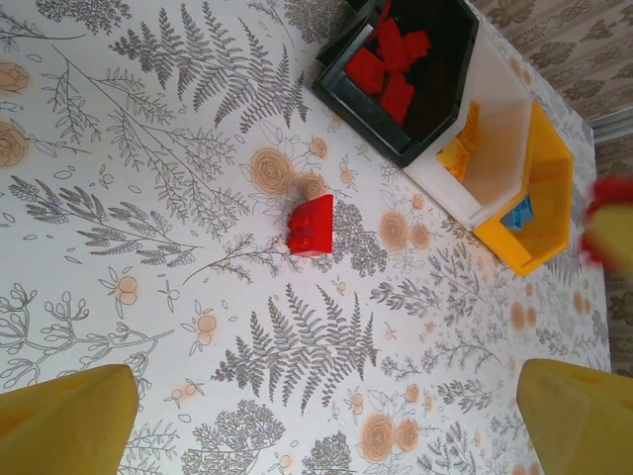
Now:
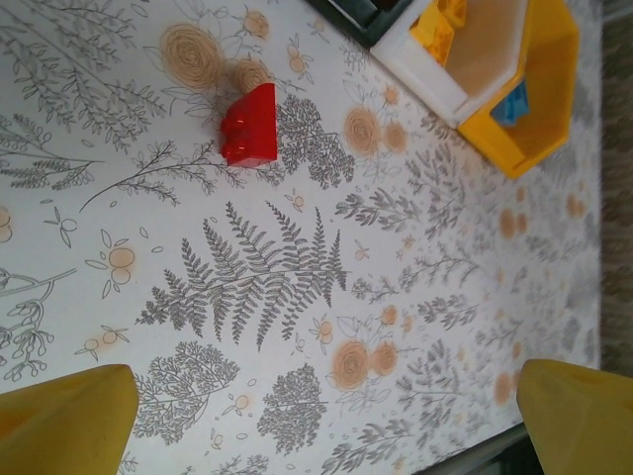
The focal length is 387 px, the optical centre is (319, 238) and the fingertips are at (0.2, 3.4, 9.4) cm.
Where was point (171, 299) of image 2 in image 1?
[239, 361]
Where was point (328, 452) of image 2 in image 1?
out of view
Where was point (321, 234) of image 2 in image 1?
[358, 315]
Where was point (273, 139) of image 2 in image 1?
[330, 236]
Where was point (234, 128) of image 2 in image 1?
[299, 226]
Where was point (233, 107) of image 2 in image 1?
[299, 209]
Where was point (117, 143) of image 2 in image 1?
[214, 234]
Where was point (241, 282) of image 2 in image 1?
[293, 351]
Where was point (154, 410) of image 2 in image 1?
[215, 459]
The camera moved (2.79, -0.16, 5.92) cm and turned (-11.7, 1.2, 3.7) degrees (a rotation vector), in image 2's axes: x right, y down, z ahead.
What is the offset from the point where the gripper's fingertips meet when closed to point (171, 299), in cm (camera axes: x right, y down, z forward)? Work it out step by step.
In image 1: (239, 361)
Lens distortion: small
Without the rotation = (239, 361) rotated by (11.7, -1.2, -3.7) degrees = (239, 283)
Parallax in x = 239 - 171 = 68 px
Pixels from centre = 239 - 319 = -80 px
Depth = (focal length * move right - pixels from centre * move ahead) / parallax = (387 * 2.79 - (-80) * 5.92) / 68 = (1079.73 - (-473.6)) / 68 = 1553.33 / 68 = 22.8 cm
Right of the camera = (x - centre x) * depth / focal length = (171 - 319) * 22.8 / 387 = -8.7 cm
Down from the camera = (y - centre y) * depth / focal length = (299 - 238) * 22.8 / 387 = 3.6 cm
From the fingertips = (right, down, depth) - fingertips = (-8.7, 3.6, 22.8) - (0.2, 3.4, 9.4) = (-8.9, 0.2, 13.4) cm
Would the fingertips close on that exact spot? no
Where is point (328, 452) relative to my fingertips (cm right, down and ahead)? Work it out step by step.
In image 1: out of view, so can't triangulate
Depth ~ 30.0 cm
Right of the camera ~ 0.7 cm
Down from the camera ~ 16.8 cm
From the fingertips = (right, down, depth) - fingertips = (0.7, 16.8, 30.0) - (0.2, 3.4, 9.4) = (0.5, 13.4, 20.6) cm
Would the fingertips close on that exact spot? no
